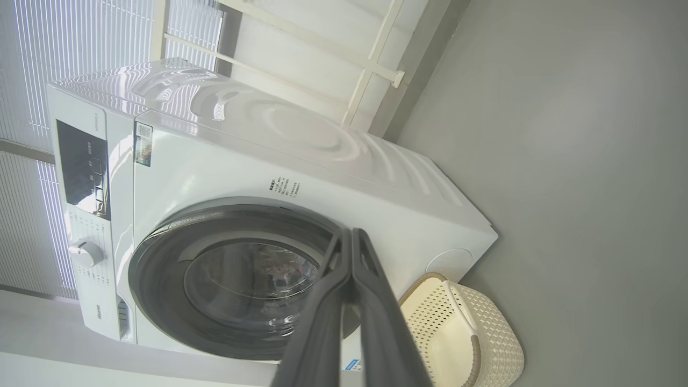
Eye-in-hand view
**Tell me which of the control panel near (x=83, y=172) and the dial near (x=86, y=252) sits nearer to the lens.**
The control panel is closer to the camera.

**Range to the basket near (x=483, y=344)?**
The depth is 409 mm.

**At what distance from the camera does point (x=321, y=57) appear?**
Point (x=321, y=57) sits about 1203 mm away.

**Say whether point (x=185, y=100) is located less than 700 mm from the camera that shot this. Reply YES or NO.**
YES

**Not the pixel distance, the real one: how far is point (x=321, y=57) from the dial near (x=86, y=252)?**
Approximately 1146 mm.

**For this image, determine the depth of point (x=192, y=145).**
Roughly 393 mm.

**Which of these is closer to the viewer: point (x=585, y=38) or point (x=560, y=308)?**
Going with point (x=560, y=308).

